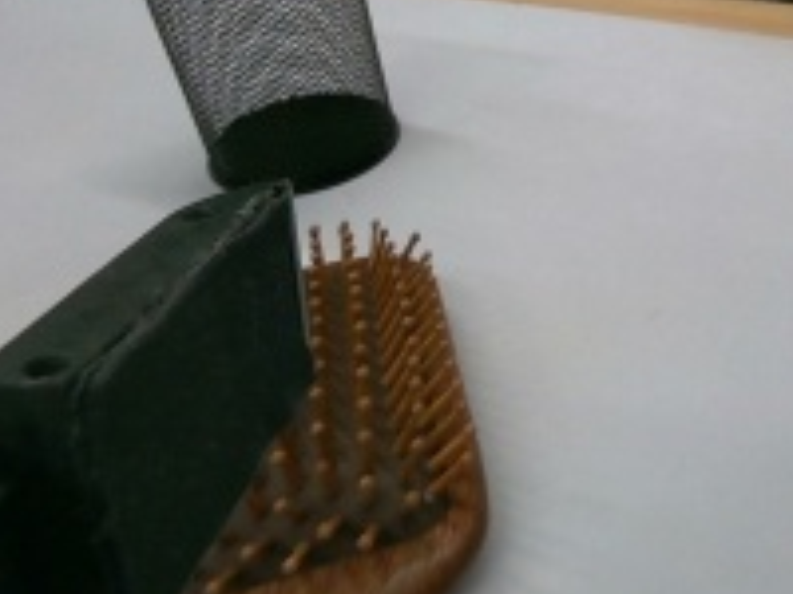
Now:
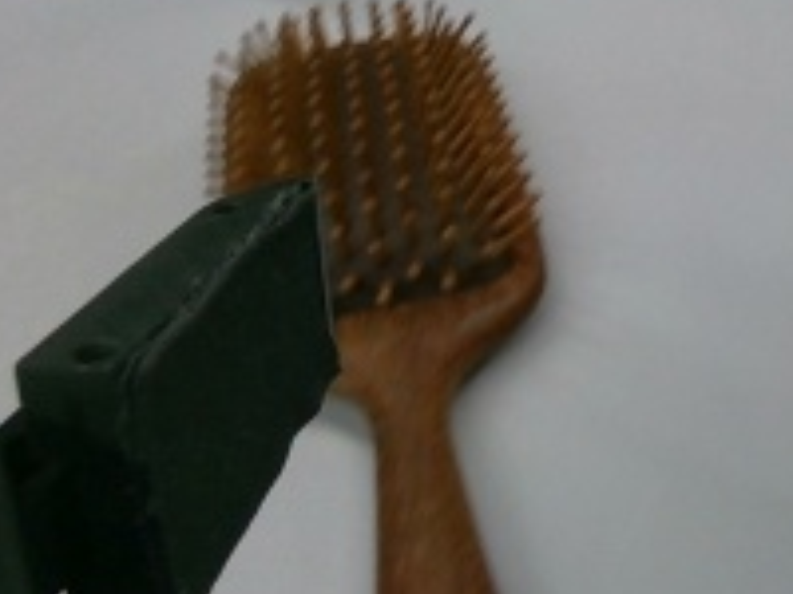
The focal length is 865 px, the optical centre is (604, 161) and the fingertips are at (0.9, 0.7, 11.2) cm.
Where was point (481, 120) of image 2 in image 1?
[418, 347]
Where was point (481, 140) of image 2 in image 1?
[416, 369]
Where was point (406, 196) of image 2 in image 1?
[324, 440]
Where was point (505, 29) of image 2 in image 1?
[460, 244]
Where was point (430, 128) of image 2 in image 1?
[357, 362]
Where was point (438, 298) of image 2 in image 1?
[359, 558]
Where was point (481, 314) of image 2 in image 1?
[408, 573]
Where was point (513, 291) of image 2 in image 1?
[446, 542]
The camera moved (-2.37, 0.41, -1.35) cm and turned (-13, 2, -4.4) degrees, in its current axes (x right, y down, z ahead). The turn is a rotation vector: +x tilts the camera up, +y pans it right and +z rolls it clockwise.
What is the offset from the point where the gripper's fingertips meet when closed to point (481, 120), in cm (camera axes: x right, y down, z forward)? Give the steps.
In image 1: (418, 347)
Lens distortion: small
With the camera's turn undone = (418, 347) rotated by (13, -2, 4.4) degrees = (384, 133)
Disparity in x = 384 − 481 = -97 px
Pixels from centre = 384 − 604 = -220 px
Depth = (focal length × move right − pixels from centre × move ahead) ÷ disparity = (865 × (-2.37) − (-220) × (-1.35)) ÷ (-97) = (-2050.05 − 297) ÷ (-97) = -2347.05 ÷ (-97) = 24.2 cm
Right of the camera = (x − centre x) × depth ÷ focal length = (481 − 604) × 24.2 ÷ 865 = -3.4 cm
Down from the camera = (y − centre y) × depth ÷ focal length = (120 − 161) × 24.2 ÷ 865 = -1.1 cm
Offset = (right, down, depth) − fingertips = (-3.4, -1.1, 24.2) − (0.9, 0.7, 11.2) = (-4.3, -1.8, 13.0) cm
Between the fingers? no
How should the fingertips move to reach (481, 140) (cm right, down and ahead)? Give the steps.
In image 1: (416, 369)
Lens distortion: small
With the camera's turn undone = (416, 369) rotated by (13, -2, 4.4) degrees = (382, 154)
Disparity in x = 382 − 481 = -99 px
Pixels from centre = 382 − 604 = -222 px
Depth = (focal length × move right − pixels from centre × move ahead) ÷ disparity = (865 × (-2.37) − (-222) × (-1.35)) ÷ (-99) = (-2050.05 − 299.7) ÷ (-99) = -2349.75 ÷ (-99) = 23.7 cm
Right of the camera = (x − centre x) × depth ÷ focal length = (481 − 604) × 23.7 ÷ 865 = -3.4 cm
Down from the camera = (y − centre y) × depth ÷ focal length = (140 − 161) × 23.7 ÷ 865 = -0.6 cm
Offset = (right, down, depth) − fingertips = (-3.4, -0.6, 23.7) − (0.9, 0.7, 11.2) = (-4.3, -1.3, 12.5) cm
Between the fingers? no
